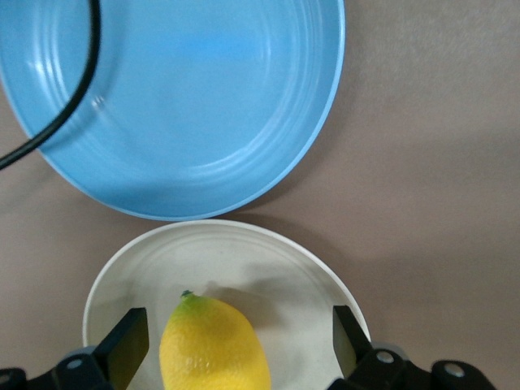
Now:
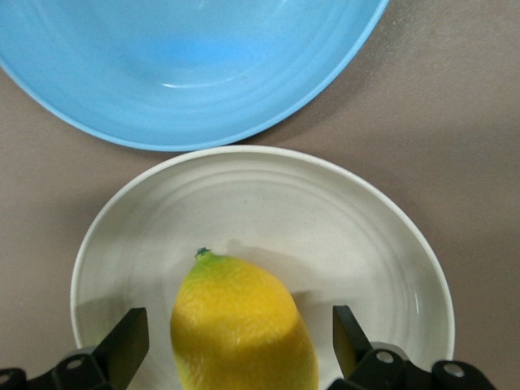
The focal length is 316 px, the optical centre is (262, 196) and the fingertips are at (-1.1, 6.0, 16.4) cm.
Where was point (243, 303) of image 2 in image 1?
[212, 337]
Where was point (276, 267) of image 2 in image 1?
[243, 303]
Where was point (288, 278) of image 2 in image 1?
[252, 311]
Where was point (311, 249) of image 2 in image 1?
[271, 291]
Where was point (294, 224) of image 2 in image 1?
[258, 272]
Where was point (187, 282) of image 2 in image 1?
[173, 318]
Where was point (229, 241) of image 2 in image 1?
[208, 282]
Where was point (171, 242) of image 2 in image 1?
[163, 280]
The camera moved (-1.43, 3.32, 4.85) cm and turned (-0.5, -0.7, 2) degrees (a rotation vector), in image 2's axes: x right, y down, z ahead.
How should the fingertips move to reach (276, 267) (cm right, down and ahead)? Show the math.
Same point in image 1: (243, 303)
Lens distortion: small
Without the rotation = (243, 303) rotated by (0.5, 0.7, -2) degrees = (251, 300)
Disparity in y = 300 - 267 = 33 px
Pixels from centre = 300 - 196 = 104 px
Depth = (focal length * move down - pixels from centre * move ahead) / disparity = (316 * 3.32 - 104 * 4.85) / 33 = (1049.12 - 504.4) / 33 = 544.72 / 33 = 16.5 cm
Right of the camera = (x - centre x) * depth / focal length = (276 - 262) * 16.5 / 316 = 0.7 cm
Down from the camera = (y - centre y) * depth / focal length = (267 - 196) * 16.5 / 316 = 3.7 cm
From the fingertips = (right, down, depth) - fingertips = (0.7, 3.7, 16.5) - (-1.1, 6.0, 16.4) = (1.8, -2.3, 0.1) cm
Between the fingers? no
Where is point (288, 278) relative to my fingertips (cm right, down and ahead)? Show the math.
Same point in image 1: (252, 311)
Lens distortion: small
Without the rotation = (252, 311) rotated by (0.5, 0.7, -2) degrees = (260, 308)
Disparity in y = 308 - 278 = 30 px
Pixels from centre = 308 - 196 = 112 px
Depth = (focal length * move down - pixels from centre * move ahead) / disparity = (316 * 3.32 - 112 * 4.85) / 30 = (1049.12 - 543.2) / 30 = 505.92 / 30 = 16.9 cm
Right of the camera = (x - centre x) * depth / focal length = (288 - 262) * 16.9 / 316 = 1.4 cm
Down from the camera = (y - centre y) * depth / focal length = (278 - 196) * 16.9 / 316 = 4.4 cm
From the fingertips = (right, down, depth) - fingertips = (1.4, 4.4, 16.9) - (-1.1, 6.0, 16.4) = (2.5, -1.6, 0.5) cm
Between the fingers? maybe
